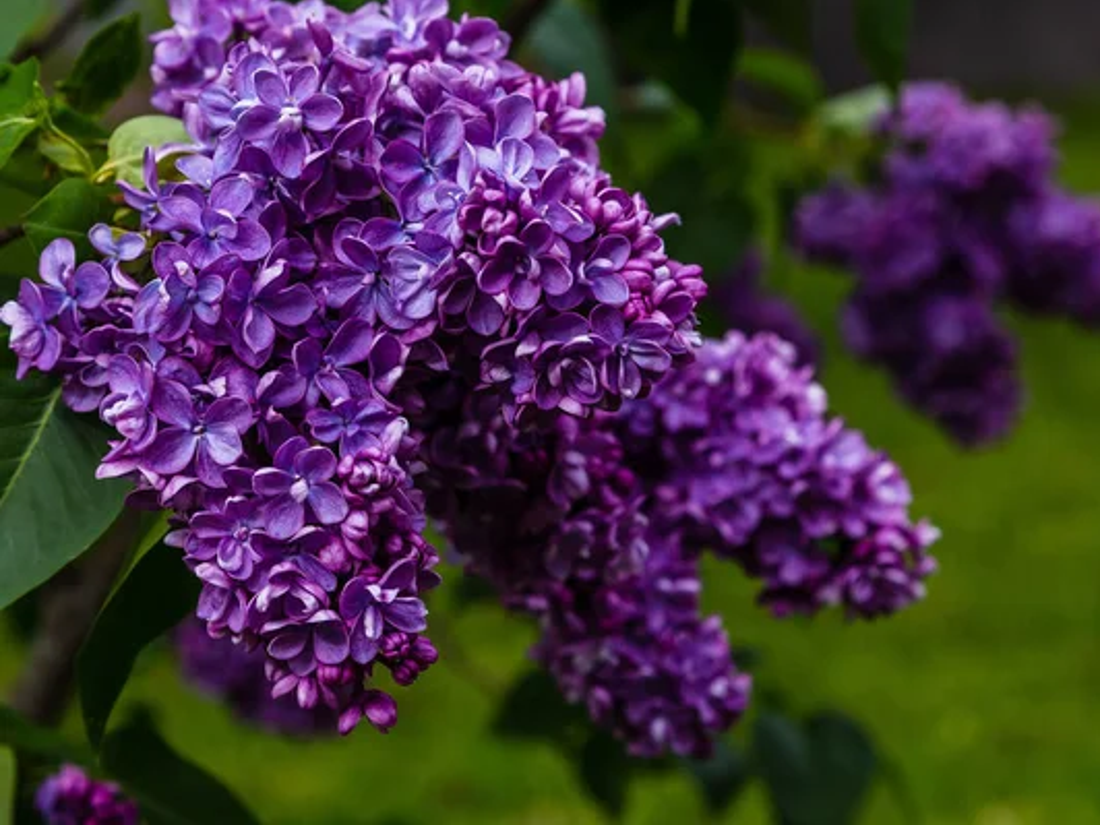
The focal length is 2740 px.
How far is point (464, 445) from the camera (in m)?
0.524
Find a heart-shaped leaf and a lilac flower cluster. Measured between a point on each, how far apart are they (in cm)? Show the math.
Heart-shaped leaf: at (131, 627), depth ≈ 52.1 cm
Lilac flower cluster: at (656, 524), depth ≈ 58.1 cm
Offset in the image plane ≈ 10.2 cm
Depth offset = 58.1 - 52.1 = 6.0 cm
Straight-line distance = sqrt(offset in the image plane^2 + depth offset^2) = sqrt(10.2^2 + 6.0^2) = 11.8 cm
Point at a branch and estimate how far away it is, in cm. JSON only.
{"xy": [71, 621], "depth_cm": 76.2}
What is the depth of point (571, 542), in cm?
54.7
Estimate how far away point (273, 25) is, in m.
0.534
